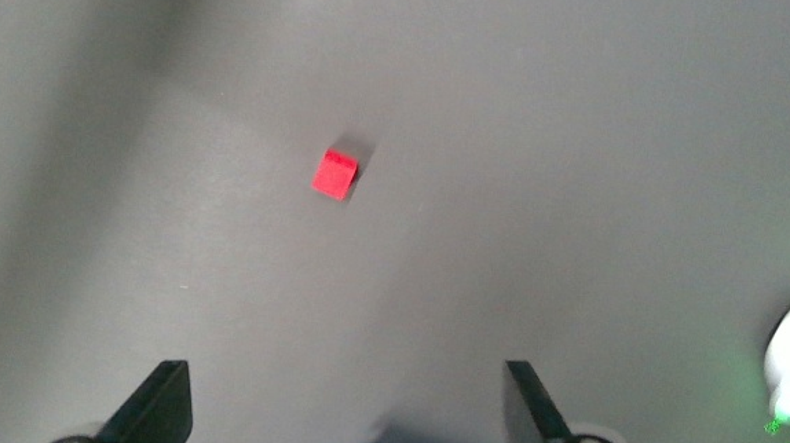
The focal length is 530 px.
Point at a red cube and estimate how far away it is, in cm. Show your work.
Location: (337, 169)
Endpoints: (327, 194), (344, 155)
Size in the image = sqrt((344 - 327)^2 + (194 - 155)^2) = 43 px
Actual size ≈ 4.6 cm
Distance = focal length * actual size / size in the image = 530 * 4.6 / 43 = 56.7 cm
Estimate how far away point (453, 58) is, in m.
0.55
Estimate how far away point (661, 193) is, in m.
0.57
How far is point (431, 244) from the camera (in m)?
0.60
